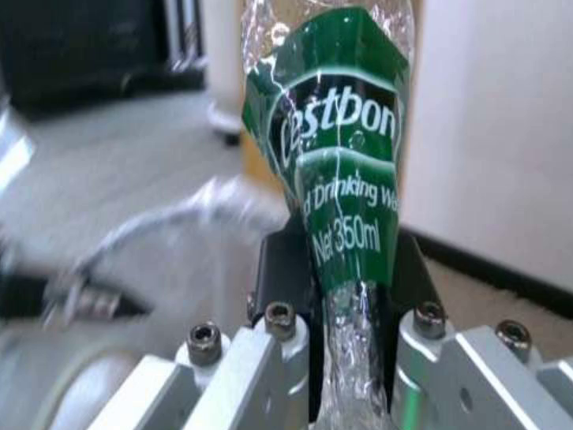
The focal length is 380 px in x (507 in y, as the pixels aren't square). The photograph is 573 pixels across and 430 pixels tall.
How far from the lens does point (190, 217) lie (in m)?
0.27

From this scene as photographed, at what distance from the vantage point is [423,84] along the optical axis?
85.8 cm

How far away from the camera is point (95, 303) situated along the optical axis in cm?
25.5

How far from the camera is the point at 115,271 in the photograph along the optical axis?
263mm

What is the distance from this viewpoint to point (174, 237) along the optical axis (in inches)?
10.77

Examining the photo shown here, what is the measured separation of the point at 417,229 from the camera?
952 mm

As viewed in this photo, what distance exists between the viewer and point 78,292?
0.825 feet
